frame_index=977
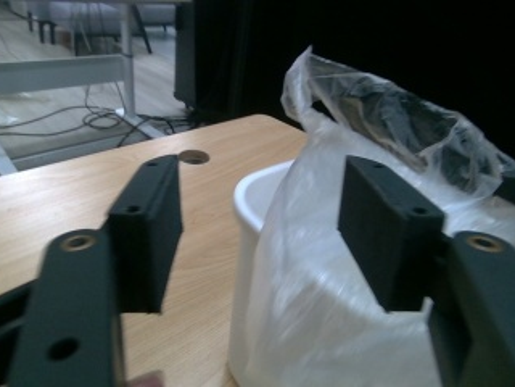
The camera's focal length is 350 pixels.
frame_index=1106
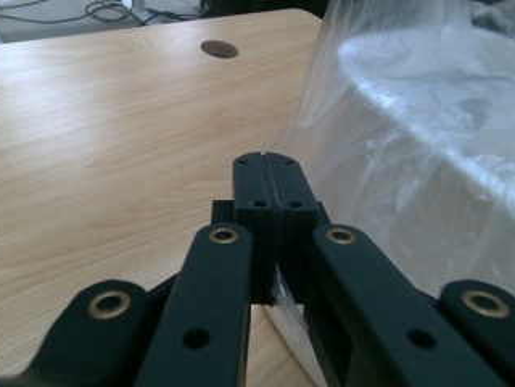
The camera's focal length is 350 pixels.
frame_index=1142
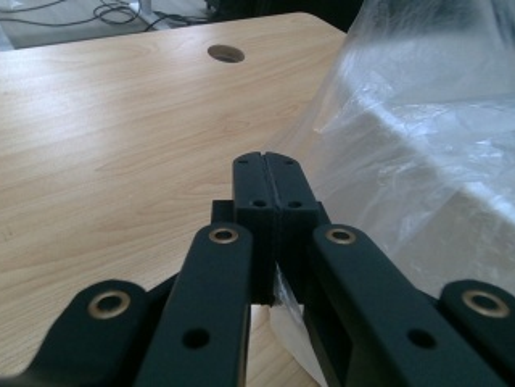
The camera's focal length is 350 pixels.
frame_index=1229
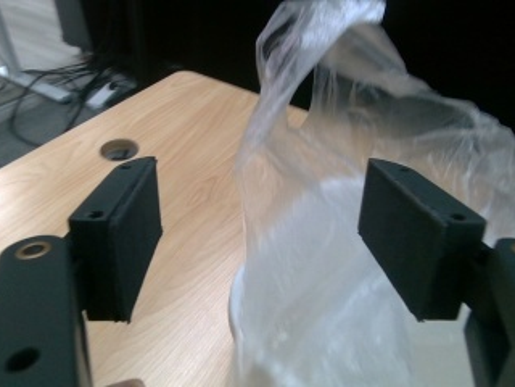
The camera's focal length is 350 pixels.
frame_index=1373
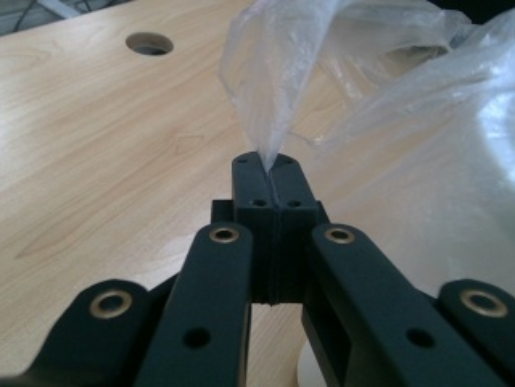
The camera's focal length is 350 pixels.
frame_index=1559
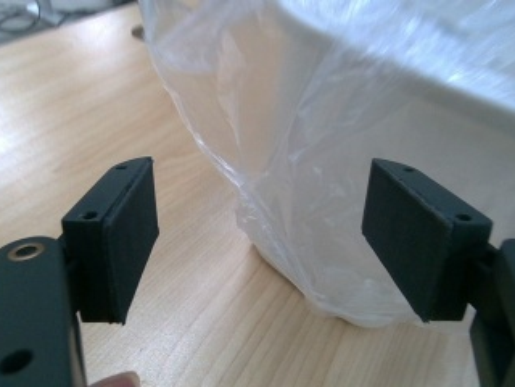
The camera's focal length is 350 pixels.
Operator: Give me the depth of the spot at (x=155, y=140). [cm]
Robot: 29.8cm.
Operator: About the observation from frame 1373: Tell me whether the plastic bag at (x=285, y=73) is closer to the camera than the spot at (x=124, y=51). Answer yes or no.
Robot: Yes.
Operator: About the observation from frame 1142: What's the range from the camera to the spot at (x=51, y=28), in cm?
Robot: 158.5cm.
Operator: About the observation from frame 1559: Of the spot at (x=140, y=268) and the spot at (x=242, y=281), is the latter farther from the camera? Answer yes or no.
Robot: Yes.
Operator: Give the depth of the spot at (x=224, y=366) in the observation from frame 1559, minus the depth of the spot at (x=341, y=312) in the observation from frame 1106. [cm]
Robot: 12.0cm.
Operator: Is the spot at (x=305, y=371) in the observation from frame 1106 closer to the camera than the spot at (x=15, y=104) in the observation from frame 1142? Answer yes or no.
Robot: Yes.
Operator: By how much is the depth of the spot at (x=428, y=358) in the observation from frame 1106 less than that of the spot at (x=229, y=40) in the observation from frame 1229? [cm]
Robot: 127.7cm.
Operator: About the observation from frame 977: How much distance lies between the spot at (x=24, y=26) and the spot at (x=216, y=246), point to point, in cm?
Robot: 432.5cm.
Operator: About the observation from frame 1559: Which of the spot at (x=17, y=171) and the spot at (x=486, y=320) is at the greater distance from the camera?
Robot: The spot at (x=17, y=171).
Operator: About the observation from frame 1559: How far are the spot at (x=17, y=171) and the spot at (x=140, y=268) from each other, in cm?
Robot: 22.2cm.
